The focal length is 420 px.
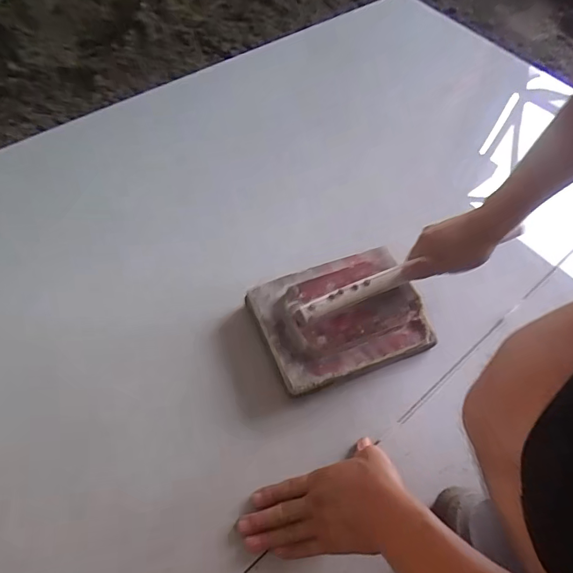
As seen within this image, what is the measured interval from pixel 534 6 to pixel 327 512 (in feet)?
4.27

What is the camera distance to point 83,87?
2.575 feet

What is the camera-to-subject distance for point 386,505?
37.2 cm

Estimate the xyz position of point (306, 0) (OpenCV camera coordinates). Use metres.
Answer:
(0.049, -0.698, 1.028)

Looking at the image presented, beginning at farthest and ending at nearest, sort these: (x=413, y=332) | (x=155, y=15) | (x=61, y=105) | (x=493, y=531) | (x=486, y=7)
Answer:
(x=486, y=7) → (x=155, y=15) → (x=61, y=105) → (x=413, y=332) → (x=493, y=531)

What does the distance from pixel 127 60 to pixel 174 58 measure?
10.3cm

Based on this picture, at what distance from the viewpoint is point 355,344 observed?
525 mm

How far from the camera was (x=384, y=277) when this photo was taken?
21.32 inches

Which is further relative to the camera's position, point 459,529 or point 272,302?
point 272,302

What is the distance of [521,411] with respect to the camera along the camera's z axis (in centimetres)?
17.4

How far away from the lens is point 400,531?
0.34m

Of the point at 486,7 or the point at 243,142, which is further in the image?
the point at 243,142

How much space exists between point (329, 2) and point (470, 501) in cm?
111.3

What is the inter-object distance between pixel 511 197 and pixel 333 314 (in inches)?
10.11

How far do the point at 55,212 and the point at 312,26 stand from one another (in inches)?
29.36

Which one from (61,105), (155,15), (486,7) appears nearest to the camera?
(61,105)

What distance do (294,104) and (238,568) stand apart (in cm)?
131.5

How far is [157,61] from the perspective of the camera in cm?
82.4

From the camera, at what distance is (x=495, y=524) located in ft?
1.39

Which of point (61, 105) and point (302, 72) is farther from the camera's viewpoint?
point (302, 72)

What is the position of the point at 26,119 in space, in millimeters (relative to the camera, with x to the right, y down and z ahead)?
(-455, -292, 736)

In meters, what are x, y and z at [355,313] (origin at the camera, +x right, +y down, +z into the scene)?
(0.089, 0.035, 0.545)

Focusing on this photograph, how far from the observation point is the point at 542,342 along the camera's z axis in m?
0.19
